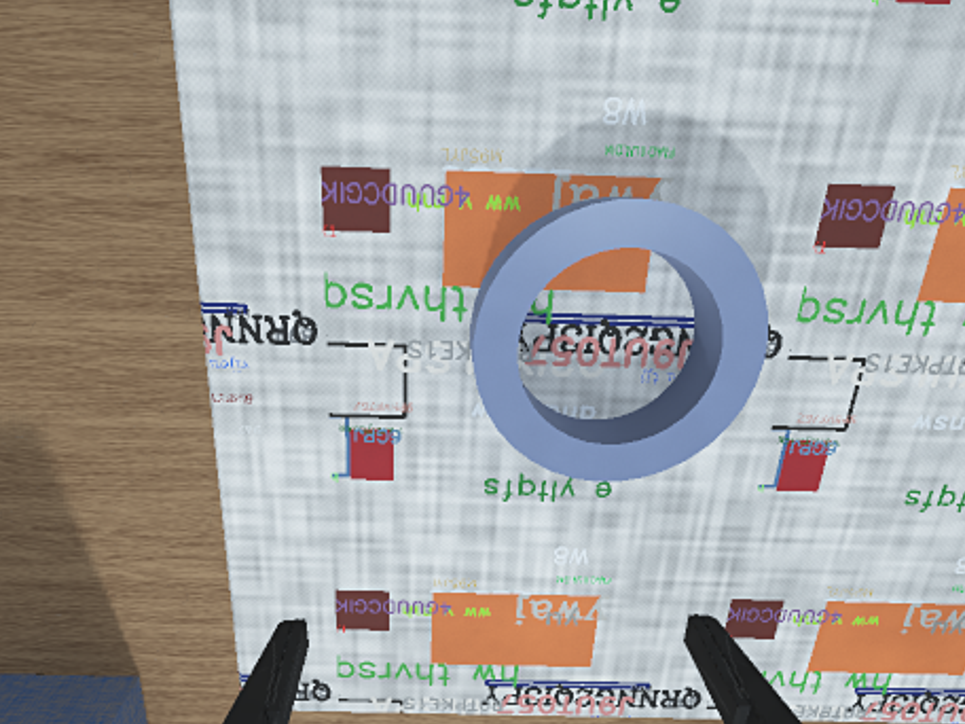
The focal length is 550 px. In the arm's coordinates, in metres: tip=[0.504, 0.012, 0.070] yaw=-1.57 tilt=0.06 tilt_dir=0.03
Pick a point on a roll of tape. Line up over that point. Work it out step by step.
Roll of tape: pixel (697, 384)
Going straight down, the gripper lands at: (466, 383)
Gap right in the picture: about 0.090 m
Gap up in the picture: about 0.005 m
Picture right, in the arm's axes = (cos(yaw), sin(yaw)) = (cos(-1.57), sin(-1.57)) = (0.001, -1.000)
Picture up, in the arm's axes = (-sin(yaw), cos(yaw)) = (1.000, 0.001)
Move = gap right * picture right + gap up * picture up = 0.090 * (0.001, -1.000) + 0.005 * (1.000, 0.001) = (0.005, -0.090) m
Target = tip + move = (0.504, 0.012) + (0.005, -0.090) = (0.509, -0.078) m
Distance to move = sqrt(0.005^2 + (-0.090)^2) = 0.090 m
Lined up already (within 0.02 m)? 0.090 >= 0.02, so no
